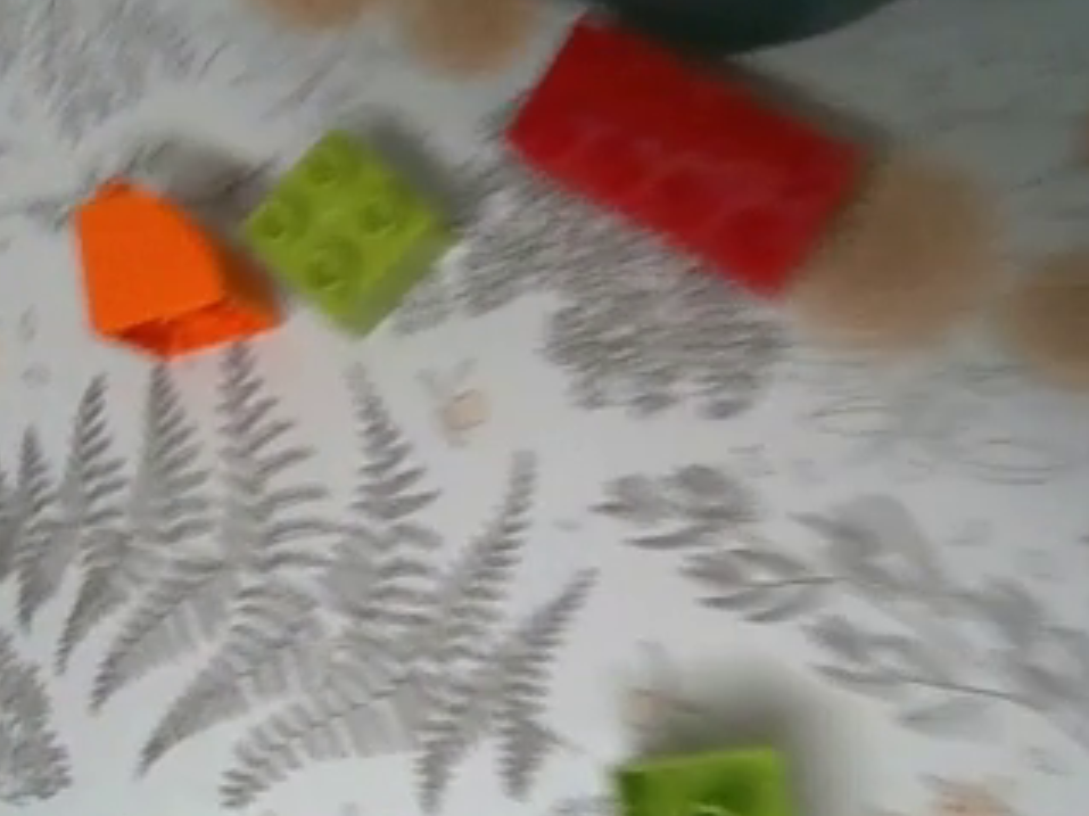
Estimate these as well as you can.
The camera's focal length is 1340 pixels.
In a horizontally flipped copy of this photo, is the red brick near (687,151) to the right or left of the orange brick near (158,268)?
left
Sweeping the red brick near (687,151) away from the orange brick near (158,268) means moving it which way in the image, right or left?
right
